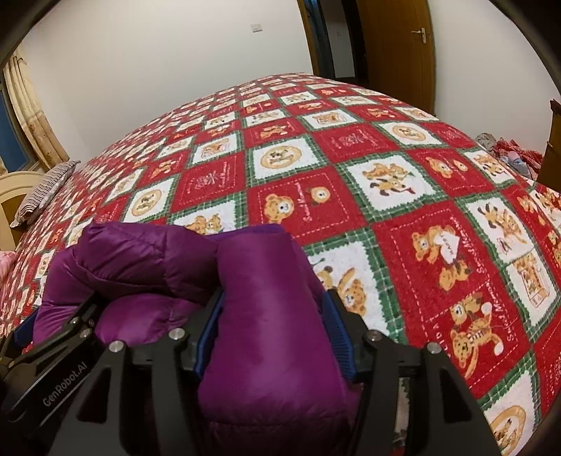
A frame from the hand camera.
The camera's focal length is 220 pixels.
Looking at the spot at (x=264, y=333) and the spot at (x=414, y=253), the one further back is the spot at (x=414, y=253).
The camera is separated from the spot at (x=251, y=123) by 36.8 centimeters.
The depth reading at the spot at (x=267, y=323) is 7.4 centimeters.
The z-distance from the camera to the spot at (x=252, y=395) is 5.3 centimeters.
